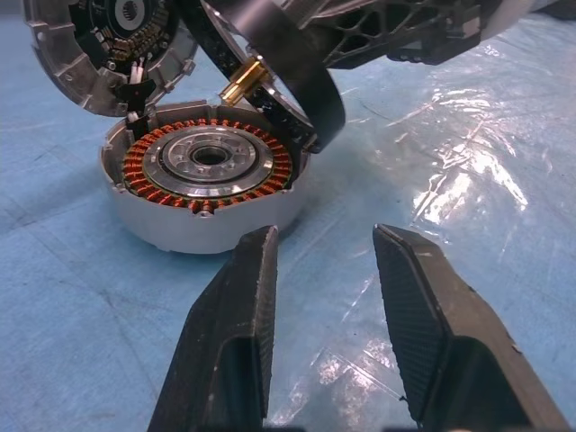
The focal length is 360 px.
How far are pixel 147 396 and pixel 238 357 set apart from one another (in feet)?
0.235

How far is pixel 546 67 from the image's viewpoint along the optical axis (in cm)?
38.5

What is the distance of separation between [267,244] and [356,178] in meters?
0.137

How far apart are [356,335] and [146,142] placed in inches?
5.01

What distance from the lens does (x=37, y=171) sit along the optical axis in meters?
0.185

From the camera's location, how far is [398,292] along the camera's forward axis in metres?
0.078

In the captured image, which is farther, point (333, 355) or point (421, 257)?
point (333, 355)

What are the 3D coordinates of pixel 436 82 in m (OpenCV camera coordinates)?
(0.139, -0.127, 0.331)

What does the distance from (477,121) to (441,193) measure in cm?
11.6

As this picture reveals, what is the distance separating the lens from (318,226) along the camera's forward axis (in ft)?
0.580

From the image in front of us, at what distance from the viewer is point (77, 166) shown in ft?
0.623

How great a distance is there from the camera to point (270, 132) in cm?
18.6

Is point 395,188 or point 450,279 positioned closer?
point 450,279

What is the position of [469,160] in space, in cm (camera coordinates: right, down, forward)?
(12.2, -3.8, 23.7)

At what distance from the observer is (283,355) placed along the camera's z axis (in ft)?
0.413

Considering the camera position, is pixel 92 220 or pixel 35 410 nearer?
pixel 35 410

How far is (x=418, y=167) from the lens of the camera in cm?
22.5

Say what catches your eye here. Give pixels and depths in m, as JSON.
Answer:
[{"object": "motor housing", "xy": [202, 193], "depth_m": 0.145}]
